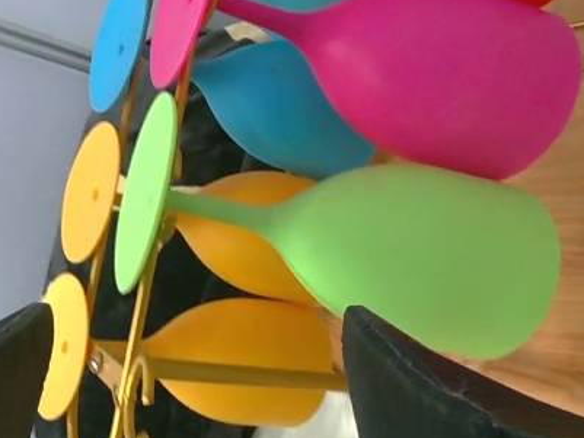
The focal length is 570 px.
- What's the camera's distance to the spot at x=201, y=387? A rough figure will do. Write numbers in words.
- thirty-two centimetres
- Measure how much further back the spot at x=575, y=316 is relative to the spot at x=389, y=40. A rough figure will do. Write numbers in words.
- nineteen centimetres
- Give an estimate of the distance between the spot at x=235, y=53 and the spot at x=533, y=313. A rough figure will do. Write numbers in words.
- twenty-one centimetres
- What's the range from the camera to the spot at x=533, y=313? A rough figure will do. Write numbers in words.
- twenty-four centimetres
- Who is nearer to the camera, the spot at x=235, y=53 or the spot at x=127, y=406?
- the spot at x=127, y=406
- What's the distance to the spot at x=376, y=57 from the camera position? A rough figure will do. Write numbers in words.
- twenty-three centimetres
